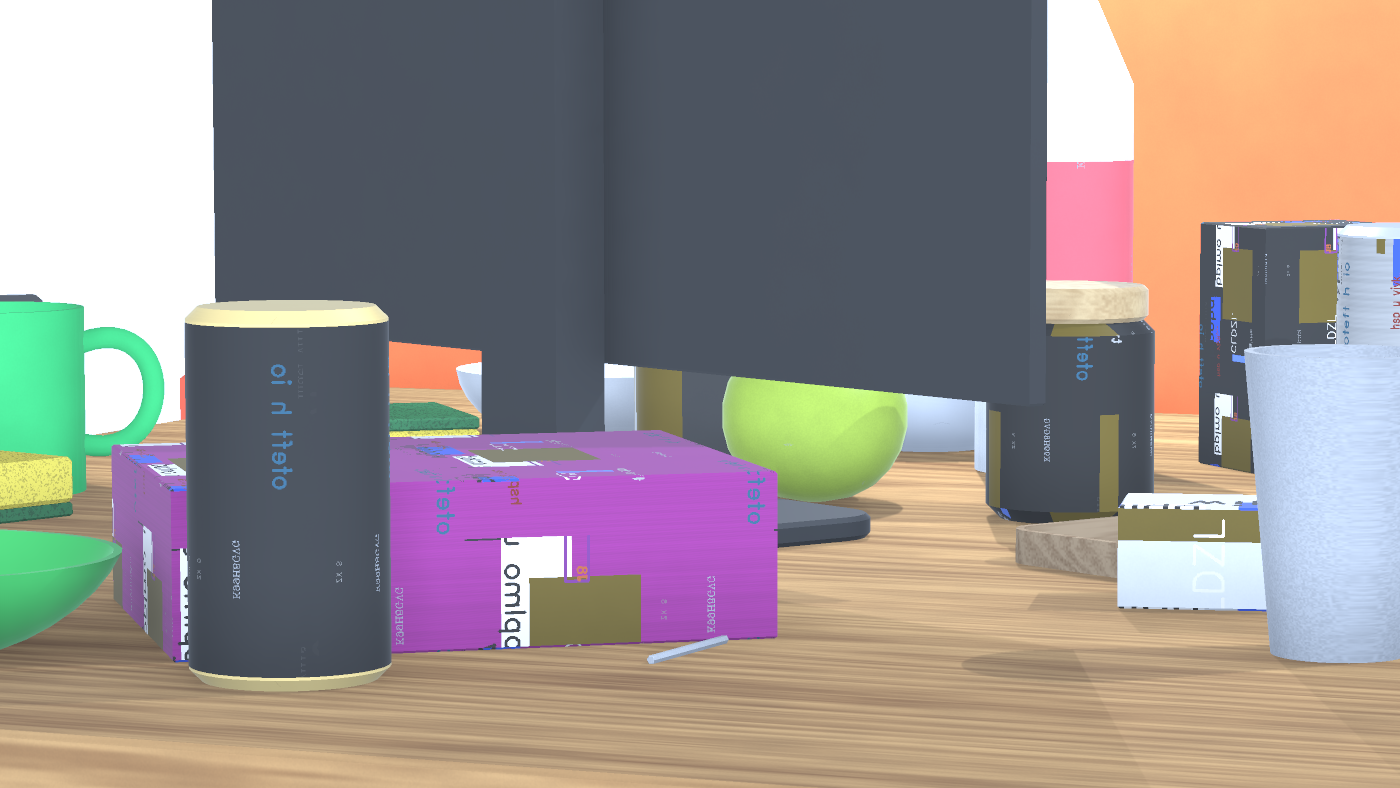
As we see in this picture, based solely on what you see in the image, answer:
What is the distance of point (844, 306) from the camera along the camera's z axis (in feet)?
5.336

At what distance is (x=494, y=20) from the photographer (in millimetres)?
1760

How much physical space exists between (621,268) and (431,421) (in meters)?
0.315

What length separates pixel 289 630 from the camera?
1.330 m

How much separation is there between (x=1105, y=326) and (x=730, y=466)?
0.364 metres

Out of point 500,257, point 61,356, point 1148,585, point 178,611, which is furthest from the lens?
point 61,356

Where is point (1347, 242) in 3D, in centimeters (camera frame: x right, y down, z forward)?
(29.7, -7.0, 191.6)

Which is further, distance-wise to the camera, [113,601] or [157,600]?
[113,601]

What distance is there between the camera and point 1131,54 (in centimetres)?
232.0

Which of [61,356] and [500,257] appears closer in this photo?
[500,257]

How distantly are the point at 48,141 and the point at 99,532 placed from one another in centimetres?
388.6

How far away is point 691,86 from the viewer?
5.568 ft

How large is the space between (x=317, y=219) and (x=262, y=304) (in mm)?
574

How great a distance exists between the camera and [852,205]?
1619 millimetres

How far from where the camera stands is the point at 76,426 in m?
1.921

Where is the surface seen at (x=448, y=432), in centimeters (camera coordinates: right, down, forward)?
(-12.3, 1.9, 203.8)

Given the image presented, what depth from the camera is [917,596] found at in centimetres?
156.1
